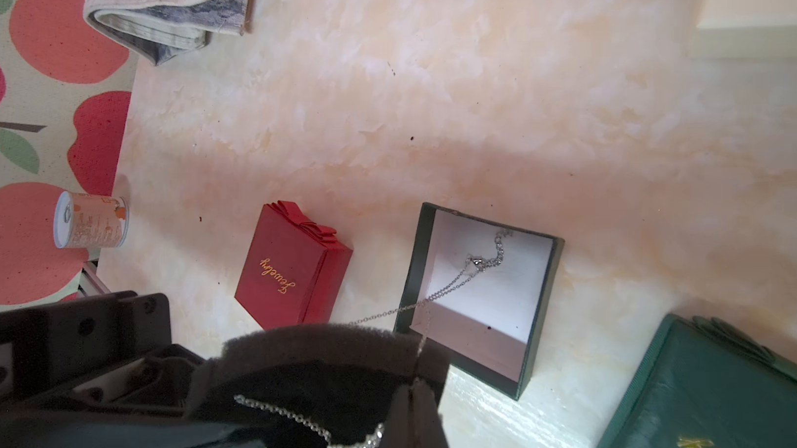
1. Is my end effector aligned on the box at (410, 284) inside 1.8 cm?
no
2. How far forward along the gripper's pointing direction does the box at (410, 284) sit relative to the gripper's fingertips? Report lengths in centimeters.
10.9 cm
